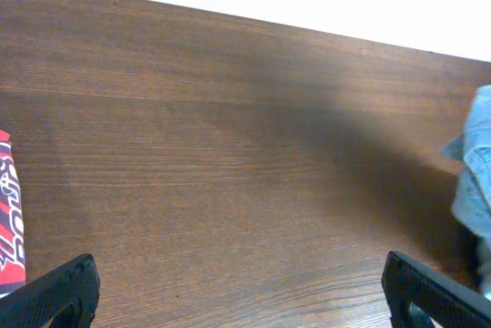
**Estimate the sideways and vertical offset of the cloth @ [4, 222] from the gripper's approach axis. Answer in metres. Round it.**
0.19 metres left; 0.07 metres down.

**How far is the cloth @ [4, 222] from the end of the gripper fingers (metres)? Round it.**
0.24 metres.

